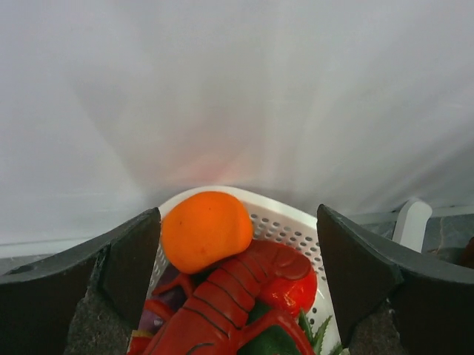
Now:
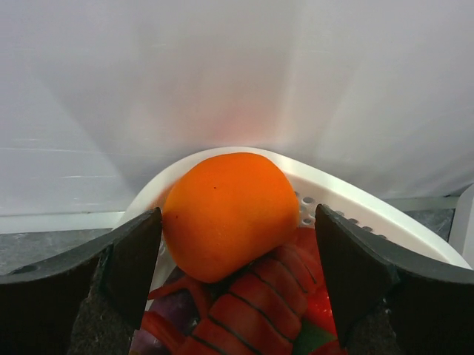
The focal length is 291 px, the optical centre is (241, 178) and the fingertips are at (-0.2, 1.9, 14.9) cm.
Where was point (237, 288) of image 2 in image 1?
[212, 278]
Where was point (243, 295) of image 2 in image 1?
[216, 282]
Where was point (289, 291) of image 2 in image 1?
[247, 280]
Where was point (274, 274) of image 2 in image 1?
[236, 269]
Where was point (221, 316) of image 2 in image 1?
[201, 295]
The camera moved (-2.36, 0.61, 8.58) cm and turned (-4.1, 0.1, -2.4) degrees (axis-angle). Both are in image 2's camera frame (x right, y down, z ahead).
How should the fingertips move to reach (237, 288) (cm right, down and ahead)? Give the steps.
Match in image 1: (212, 278)
Lens distortion: small
Corrected for the turn = (212, 278) rotated by (4.1, -0.1, 2.4) degrees = (208, 254)
Disparity in y = 254 - 288 = -34 px
Pixels from centre = 254 - 178 = 76 px
Depth = (focal length * move down - pixels from centre * move ahead) / disparity = (291 * 0.61 - 76 * 8.58) / (-34) = (177.51 - 652.08) / (-34) = -474.57 / (-34) = 14.0 cm
Right of the camera = (x - centre x) * depth / focal length = (237 - 241) * 14.0 / 291 = -0.2 cm
Down from the camera = (y - centre y) * depth / focal length = (288 - 178) * 14.0 / 291 = 5.3 cm
Offset = (right, down, depth) - fingertips = (-0.2, 5.3, 14.0) - (-0.2, 1.9, 14.9) = (0.0, 3.4, -0.9) cm
Between the fingers? maybe
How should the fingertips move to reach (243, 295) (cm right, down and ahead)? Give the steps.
Match in image 1: (216, 282)
Lens distortion: small
Corrected for the turn = (216, 282) rotated by (4.1, -0.1, 2.4) degrees = (212, 258)
Disparity in y = 258 - 295 = -37 px
Pixels from centre = 258 - 178 = 80 px
Depth = (focal length * move down - pixels from centre * move ahead) / disparity = (291 * 0.61 - 80 * 8.58) / (-37) = (177.51 - 686.4) / (-37) = -508.89 / (-37) = 13.8 cm
Right of the camera = (x - centre x) * depth / focal length = (243 - 241) * 13.8 / 291 = 0.1 cm
Down from the camera = (y - centre y) * depth / focal length = (295 - 178) * 13.8 / 291 = 5.5 cm
Offset = (right, down, depth) - fingertips = (0.1, 5.5, 13.8) - (-0.2, 1.9, 14.9) = (0.3, 3.6, -1.1) cm
Between the fingers? maybe
